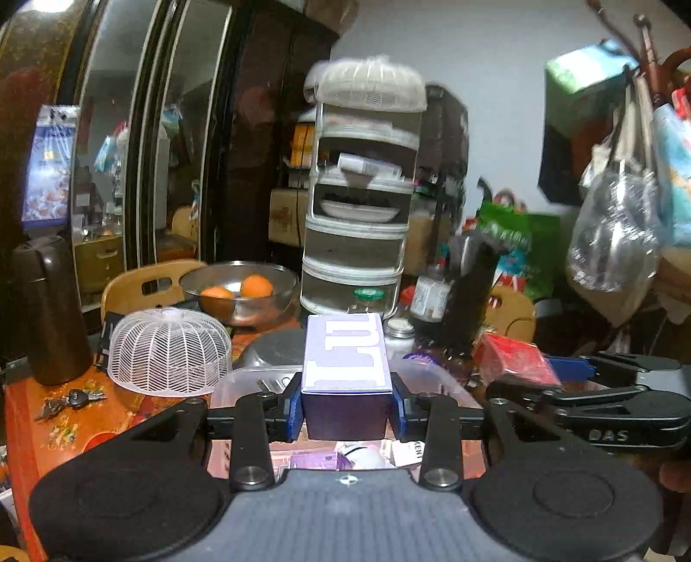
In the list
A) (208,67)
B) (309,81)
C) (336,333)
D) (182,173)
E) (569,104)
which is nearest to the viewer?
(336,333)

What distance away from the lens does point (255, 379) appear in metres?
0.36

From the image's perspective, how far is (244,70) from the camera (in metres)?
1.00

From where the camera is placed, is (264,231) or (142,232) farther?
(264,231)

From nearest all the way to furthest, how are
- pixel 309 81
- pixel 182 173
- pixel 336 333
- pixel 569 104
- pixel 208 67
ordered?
pixel 336 333, pixel 569 104, pixel 208 67, pixel 309 81, pixel 182 173

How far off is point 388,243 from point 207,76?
3.247 ft

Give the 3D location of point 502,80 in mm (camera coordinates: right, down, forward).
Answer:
(677, -972, 1006)

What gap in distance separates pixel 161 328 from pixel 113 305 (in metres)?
0.39

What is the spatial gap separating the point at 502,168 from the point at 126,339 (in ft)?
4.57

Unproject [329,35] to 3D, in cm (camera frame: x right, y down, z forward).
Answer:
(-8.7, -146.6, 128.0)

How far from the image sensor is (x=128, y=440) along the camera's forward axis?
2.51 inches

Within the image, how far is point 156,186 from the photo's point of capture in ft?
3.12

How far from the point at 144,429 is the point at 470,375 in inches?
21.33

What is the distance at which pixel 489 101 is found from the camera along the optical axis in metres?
1.07

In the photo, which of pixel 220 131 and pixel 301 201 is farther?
pixel 301 201

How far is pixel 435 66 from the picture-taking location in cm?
114.5

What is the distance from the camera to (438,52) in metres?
1.12

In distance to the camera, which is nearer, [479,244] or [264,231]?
[479,244]

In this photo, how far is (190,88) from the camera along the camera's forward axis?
88.2 centimetres

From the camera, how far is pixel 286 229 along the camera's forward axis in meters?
1.37

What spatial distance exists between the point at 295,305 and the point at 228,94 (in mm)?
909

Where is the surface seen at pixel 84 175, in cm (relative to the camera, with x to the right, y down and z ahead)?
(-207.3, -103.5, 175.9)

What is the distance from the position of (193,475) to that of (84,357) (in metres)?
0.64
